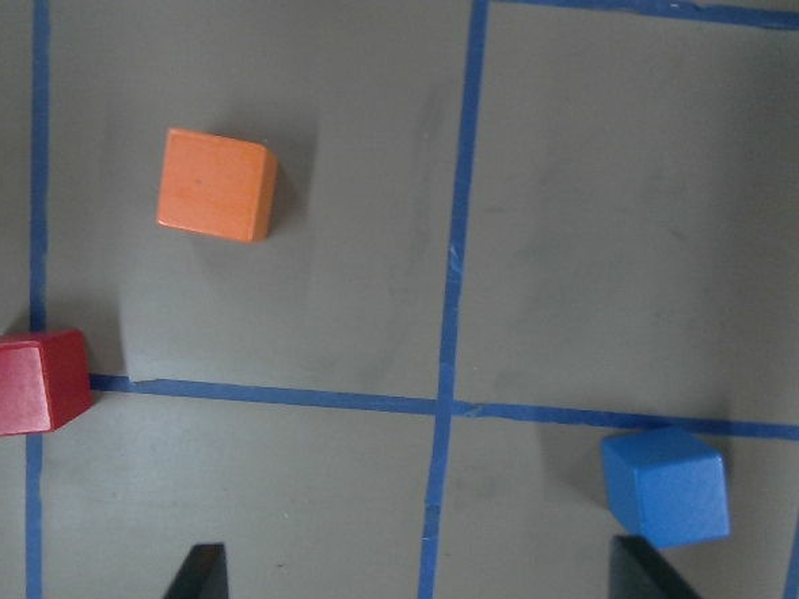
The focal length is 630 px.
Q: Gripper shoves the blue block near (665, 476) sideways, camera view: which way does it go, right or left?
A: right
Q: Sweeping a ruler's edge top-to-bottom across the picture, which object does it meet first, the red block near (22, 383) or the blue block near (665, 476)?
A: the red block
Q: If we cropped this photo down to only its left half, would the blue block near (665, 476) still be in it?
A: no
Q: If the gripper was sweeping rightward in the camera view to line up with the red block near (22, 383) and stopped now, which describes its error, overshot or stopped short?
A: overshot
